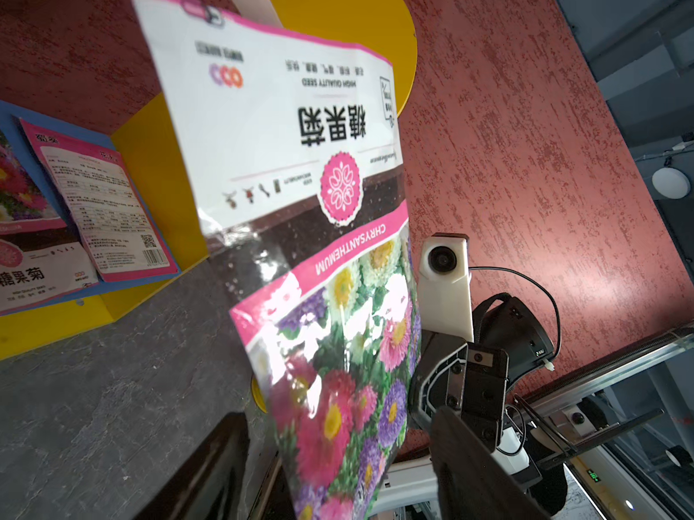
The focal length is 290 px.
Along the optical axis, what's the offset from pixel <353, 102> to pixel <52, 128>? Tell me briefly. 21.2 centimetres behind.
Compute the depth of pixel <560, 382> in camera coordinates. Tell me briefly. Maybe 73.2 centimetres.
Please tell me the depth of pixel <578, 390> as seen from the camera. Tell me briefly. Estimated at 70.9 centimetres.
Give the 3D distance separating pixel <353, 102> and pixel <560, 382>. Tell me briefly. Estimated: 88.3 centimetres.
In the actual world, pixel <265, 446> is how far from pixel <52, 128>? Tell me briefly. Around 57.6 centimetres, point to point.
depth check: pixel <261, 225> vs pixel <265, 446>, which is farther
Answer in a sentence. It would be pixel <265, 446>.
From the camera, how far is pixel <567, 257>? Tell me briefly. Maybe 69.3 centimetres.
